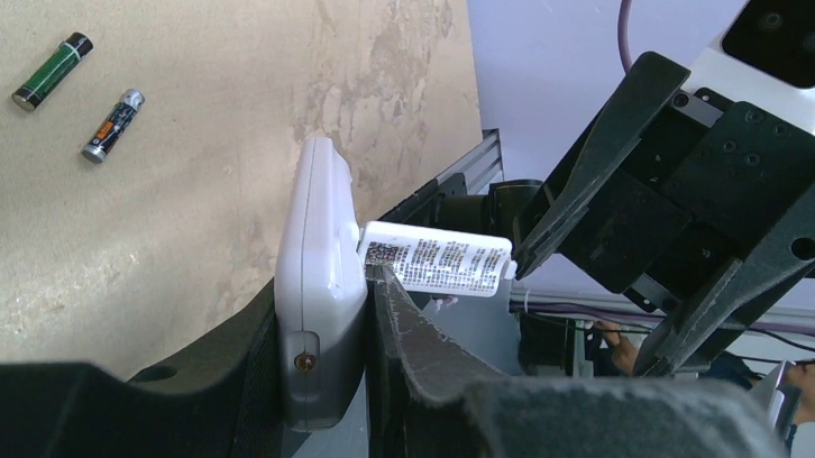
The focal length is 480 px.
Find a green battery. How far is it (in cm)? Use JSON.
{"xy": [76, 47], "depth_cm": 22.0}
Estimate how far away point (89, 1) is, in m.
0.235
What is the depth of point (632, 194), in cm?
22.6
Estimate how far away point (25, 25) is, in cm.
21.0
